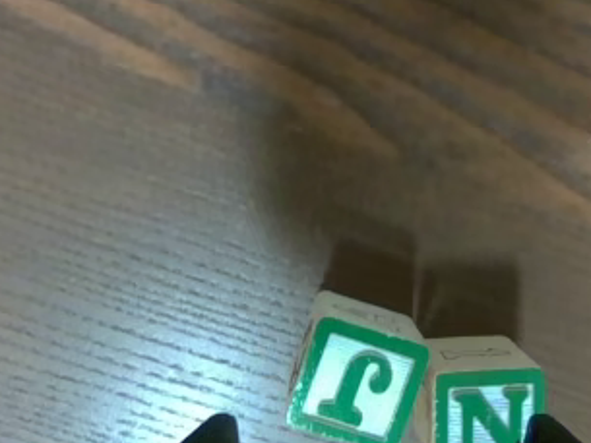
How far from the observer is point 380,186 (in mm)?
183

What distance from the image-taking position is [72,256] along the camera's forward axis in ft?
0.611

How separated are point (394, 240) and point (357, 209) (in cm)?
1.4

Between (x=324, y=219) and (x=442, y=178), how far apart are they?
37 millimetres

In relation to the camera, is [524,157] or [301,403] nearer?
[301,403]

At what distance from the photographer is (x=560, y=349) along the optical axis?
18.6 cm

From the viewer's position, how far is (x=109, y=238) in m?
0.186

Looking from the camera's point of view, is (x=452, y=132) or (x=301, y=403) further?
(x=452, y=132)

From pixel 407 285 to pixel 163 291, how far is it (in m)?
0.071

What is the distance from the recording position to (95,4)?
0.180m

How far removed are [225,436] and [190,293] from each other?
0.332 feet

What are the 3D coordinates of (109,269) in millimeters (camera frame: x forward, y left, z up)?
(186, 52, -14)

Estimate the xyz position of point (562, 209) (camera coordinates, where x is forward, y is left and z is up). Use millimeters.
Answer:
(182, -81, 4)

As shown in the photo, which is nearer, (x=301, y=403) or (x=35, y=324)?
(x=301, y=403)

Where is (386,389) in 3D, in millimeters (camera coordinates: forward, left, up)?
(157, -23, -43)

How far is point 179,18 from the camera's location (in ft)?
0.590

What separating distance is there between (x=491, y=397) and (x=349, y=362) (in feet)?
0.124

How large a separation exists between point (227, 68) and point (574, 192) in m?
0.108

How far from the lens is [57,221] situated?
185 millimetres

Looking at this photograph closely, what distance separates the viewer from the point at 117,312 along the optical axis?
18.7 centimetres

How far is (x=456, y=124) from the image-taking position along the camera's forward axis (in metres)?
0.181
